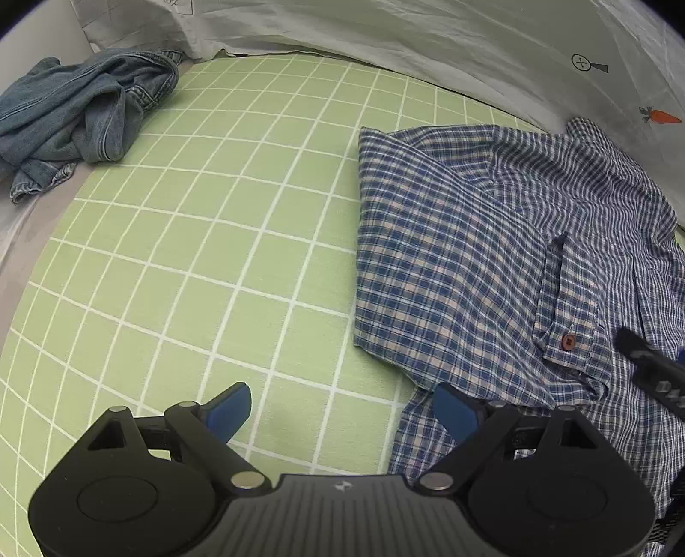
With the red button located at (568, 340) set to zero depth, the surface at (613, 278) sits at 31 millimetres.
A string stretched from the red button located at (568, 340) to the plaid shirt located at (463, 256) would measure 107 millimetres.
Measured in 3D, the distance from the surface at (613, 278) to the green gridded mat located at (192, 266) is 363 millimetres.
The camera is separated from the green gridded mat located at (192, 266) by 197 millimetres.
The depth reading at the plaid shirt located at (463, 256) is 194 millimetres.
